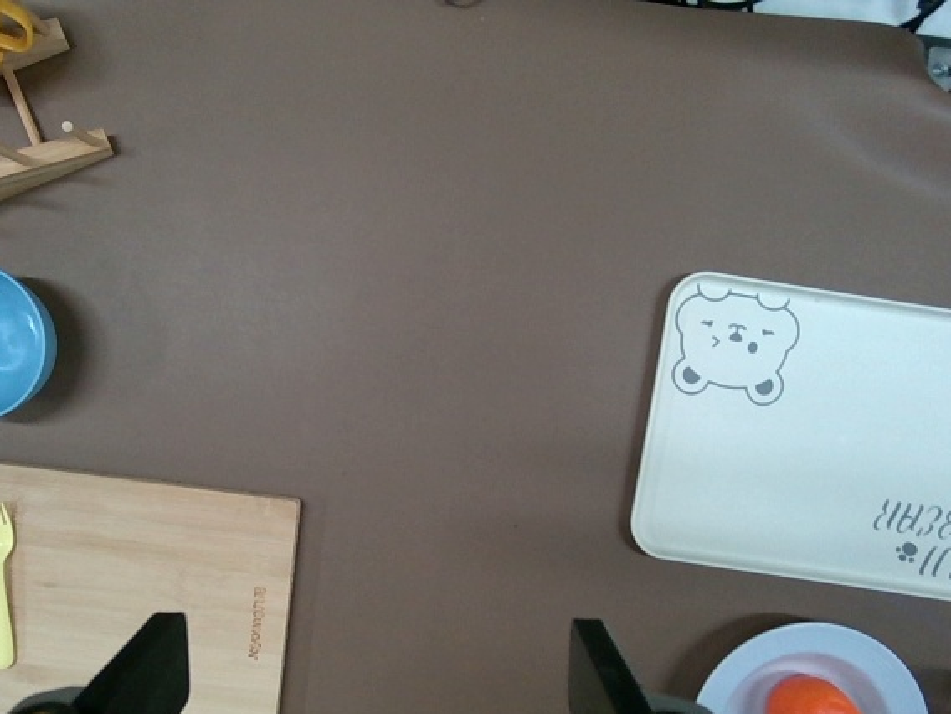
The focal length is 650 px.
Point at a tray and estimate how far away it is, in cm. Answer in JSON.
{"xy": [796, 451], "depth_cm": 59.6}
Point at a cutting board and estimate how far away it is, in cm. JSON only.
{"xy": [116, 552], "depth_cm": 59.6}
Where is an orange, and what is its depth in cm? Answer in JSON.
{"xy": [807, 708], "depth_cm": 56.5}
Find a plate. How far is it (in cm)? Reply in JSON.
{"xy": [841, 654], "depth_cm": 59.4}
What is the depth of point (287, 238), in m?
0.590
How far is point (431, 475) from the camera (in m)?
0.603
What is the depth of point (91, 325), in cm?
59.5
